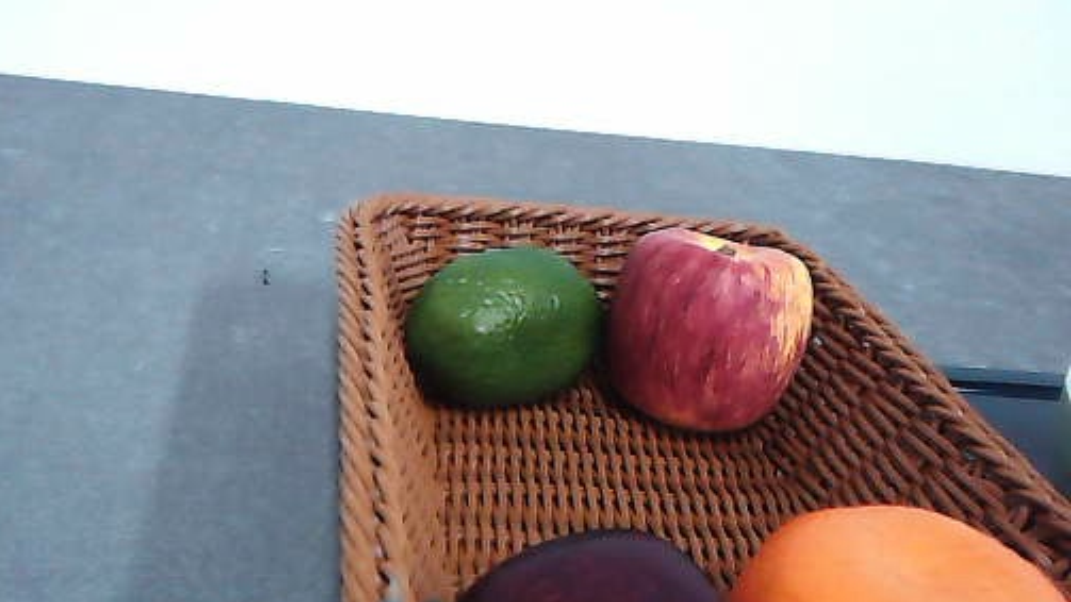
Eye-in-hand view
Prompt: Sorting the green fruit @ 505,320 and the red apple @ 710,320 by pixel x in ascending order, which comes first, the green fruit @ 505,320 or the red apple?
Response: the green fruit

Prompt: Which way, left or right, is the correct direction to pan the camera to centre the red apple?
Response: right

